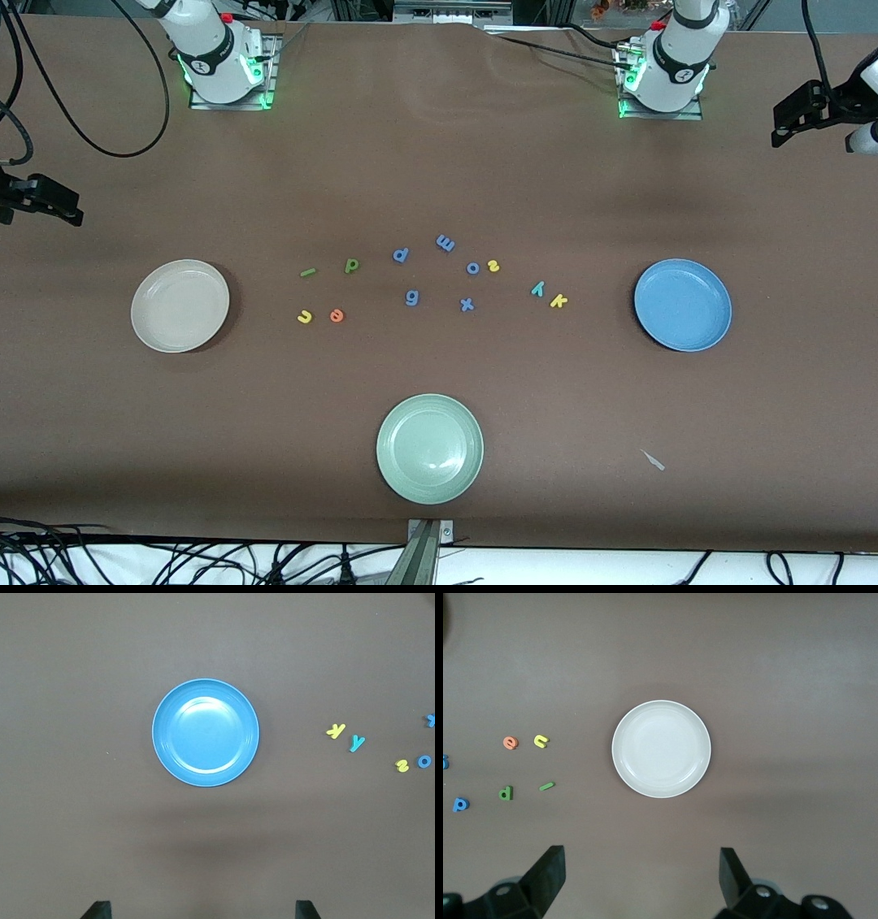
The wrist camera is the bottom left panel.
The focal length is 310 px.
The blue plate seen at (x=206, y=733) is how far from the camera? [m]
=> ~0.591 meters.
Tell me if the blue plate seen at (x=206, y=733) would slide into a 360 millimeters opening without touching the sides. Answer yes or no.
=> Yes.
